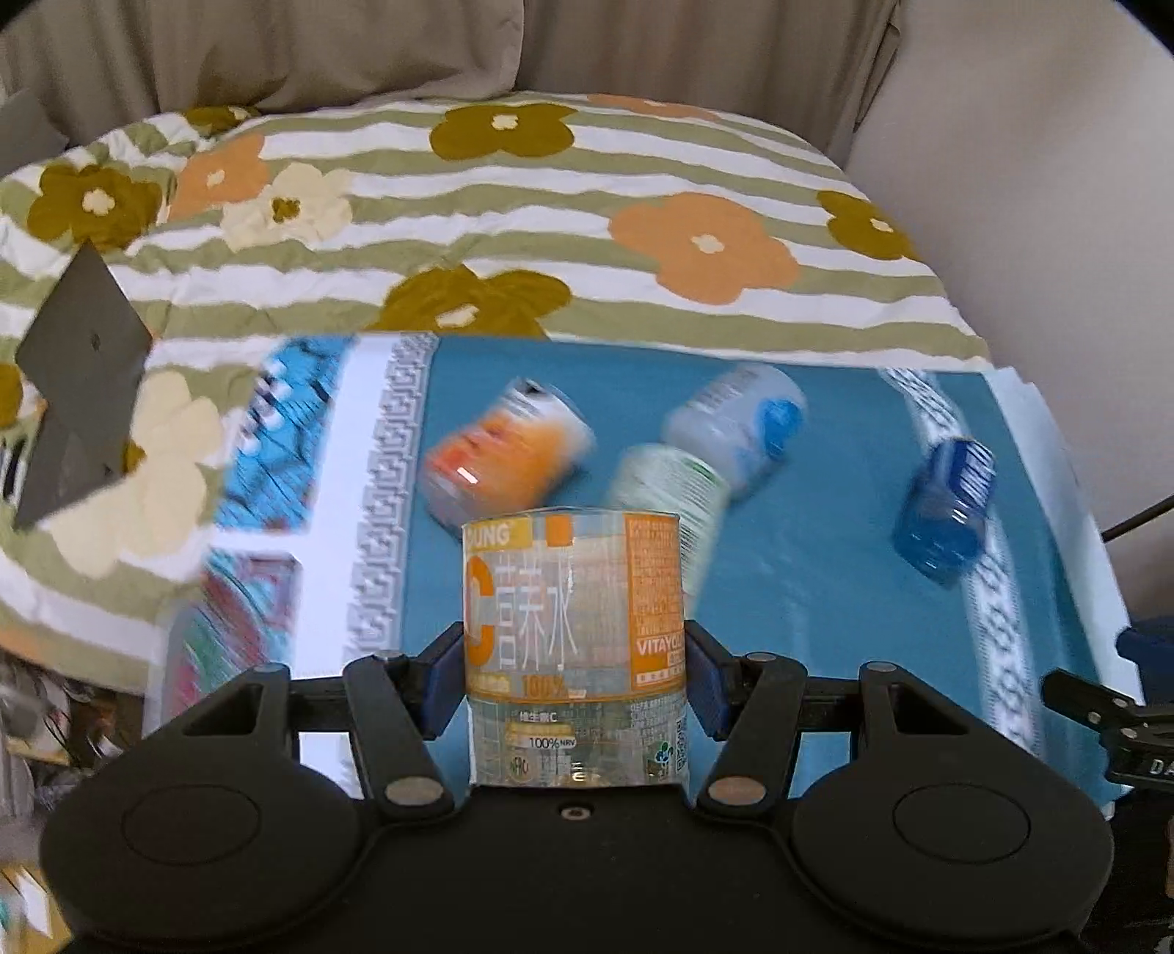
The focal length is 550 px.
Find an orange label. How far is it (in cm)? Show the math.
Pixel: (654, 544)
Opposite edges: (650, 514), (658, 691)
Span in pixels = √((658 - 650)² + (691 - 514)²) = 177 px
Real span ≈ 4.0 cm
Distance from the camera = focal length × real span / span in pixels = 550 × 4.0 / 177 = 12.4 cm
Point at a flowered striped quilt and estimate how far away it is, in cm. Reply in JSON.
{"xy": [527, 216], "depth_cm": 72.5}
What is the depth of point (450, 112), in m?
0.84
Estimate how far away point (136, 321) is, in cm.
56.4
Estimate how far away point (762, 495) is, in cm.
34.4
